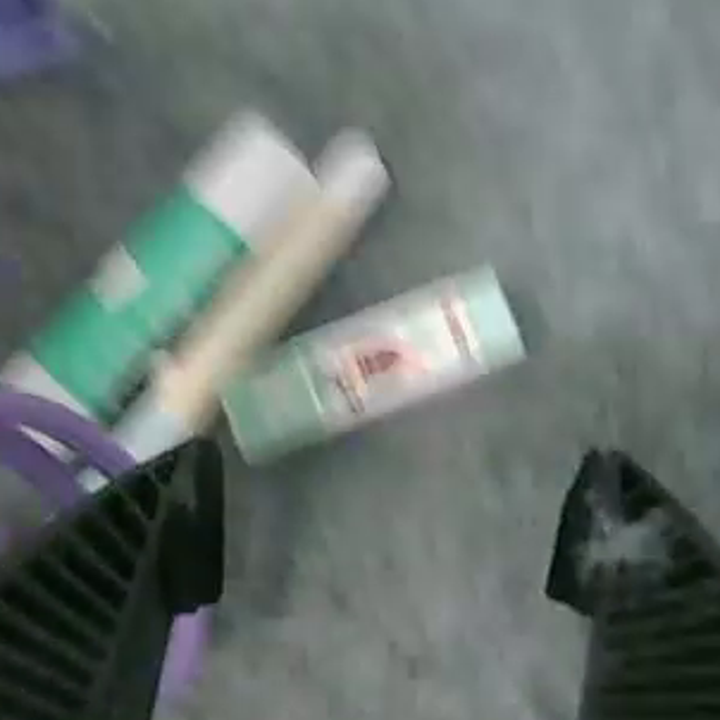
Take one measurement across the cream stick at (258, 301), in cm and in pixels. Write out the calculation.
Actual size ≈ 1.5 cm
Edges: (232, 281), (286, 324)
Size in the image = √((286 - 232)² + (324 - 281)²) = 69 px
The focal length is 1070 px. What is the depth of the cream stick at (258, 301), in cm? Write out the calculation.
Depth = focal length · actual size / size in the image = 1070 · 1.5 / 69 = 23.3 cm
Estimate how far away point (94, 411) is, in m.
0.217
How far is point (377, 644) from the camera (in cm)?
20.6
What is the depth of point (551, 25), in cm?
24.3
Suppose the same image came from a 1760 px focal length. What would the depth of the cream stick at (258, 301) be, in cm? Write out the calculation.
Depth = focal length · actual size / size in the image = 1760 · 1.5 / 69 = 38.3 cm
